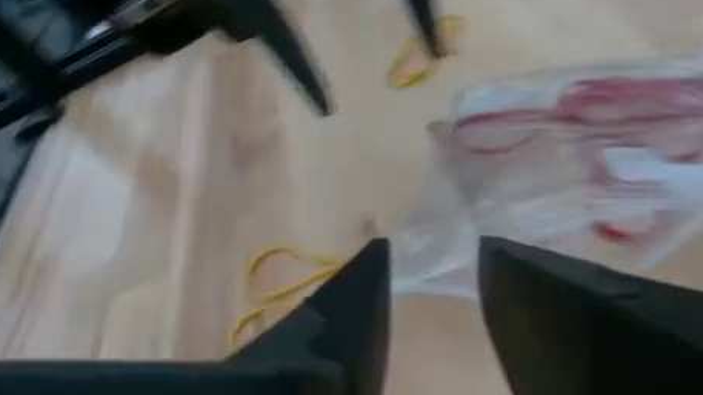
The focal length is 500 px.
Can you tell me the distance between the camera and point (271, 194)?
32.1 cm

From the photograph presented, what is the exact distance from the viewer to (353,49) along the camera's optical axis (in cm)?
38.9

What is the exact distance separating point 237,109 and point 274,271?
0.17m

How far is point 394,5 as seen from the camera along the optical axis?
0.41 m

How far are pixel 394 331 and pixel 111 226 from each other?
24.9cm

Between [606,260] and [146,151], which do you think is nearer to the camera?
[606,260]

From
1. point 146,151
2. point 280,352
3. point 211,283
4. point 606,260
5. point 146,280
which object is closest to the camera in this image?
point 280,352

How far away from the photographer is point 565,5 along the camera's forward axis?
0.31 meters

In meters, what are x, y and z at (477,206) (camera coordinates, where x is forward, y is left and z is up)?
(0.246, -0.063, -0.004)

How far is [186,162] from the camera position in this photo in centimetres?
38.9

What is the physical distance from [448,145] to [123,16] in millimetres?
172

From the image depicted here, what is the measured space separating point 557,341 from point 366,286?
0.102ft

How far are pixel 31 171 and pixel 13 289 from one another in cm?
16.1

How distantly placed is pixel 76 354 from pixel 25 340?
55 millimetres

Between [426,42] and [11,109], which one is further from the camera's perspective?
[11,109]

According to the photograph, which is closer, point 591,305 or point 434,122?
point 591,305

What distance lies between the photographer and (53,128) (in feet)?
1.79

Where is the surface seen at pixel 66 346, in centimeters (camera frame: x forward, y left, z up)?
(31.5, 17.0, -8.9)

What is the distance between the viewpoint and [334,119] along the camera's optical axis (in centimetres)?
34.3

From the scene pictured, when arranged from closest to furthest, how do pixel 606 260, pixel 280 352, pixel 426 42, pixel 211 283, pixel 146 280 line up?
pixel 280 352 < pixel 426 42 < pixel 606 260 < pixel 211 283 < pixel 146 280

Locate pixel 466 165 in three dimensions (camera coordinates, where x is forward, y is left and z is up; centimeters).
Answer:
(26.5, -6.3, 1.8)

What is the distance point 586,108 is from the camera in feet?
0.83

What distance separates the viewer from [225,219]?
32.6 centimetres
